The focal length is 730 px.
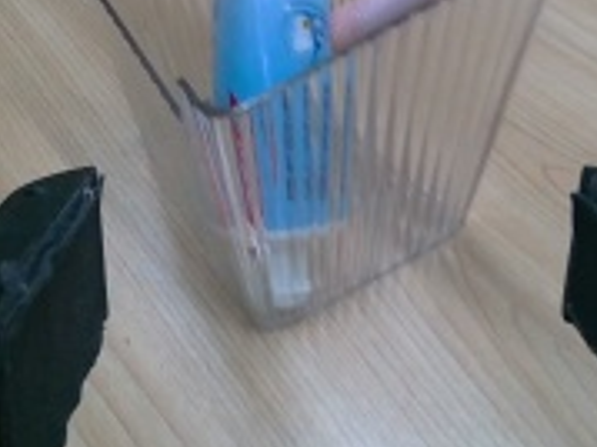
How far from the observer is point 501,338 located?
0.727 feet

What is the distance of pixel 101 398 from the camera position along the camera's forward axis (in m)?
0.217

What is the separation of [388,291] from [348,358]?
2.6 cm

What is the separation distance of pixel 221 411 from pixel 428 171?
91 millimetres

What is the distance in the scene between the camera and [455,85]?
176mm

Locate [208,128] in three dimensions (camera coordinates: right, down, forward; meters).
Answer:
(-0.018, -0.019, 0.146)

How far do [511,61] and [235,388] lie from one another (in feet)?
0.394

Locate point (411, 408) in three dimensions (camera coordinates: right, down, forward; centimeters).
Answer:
(3.2, 5.2, 21.1)

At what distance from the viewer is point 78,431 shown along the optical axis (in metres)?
0.212

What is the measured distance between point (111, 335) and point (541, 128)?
0.168 meters

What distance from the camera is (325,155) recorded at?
0.170 m

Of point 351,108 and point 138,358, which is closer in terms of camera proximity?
point 351,108

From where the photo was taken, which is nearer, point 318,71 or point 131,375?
point 318,71

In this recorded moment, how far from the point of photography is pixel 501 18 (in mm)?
167

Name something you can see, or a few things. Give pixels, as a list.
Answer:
- clear holder [355, 158]

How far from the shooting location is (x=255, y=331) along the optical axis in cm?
22.6

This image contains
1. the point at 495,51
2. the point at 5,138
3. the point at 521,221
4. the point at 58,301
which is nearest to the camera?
the point at 58,301

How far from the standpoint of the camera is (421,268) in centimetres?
23.6
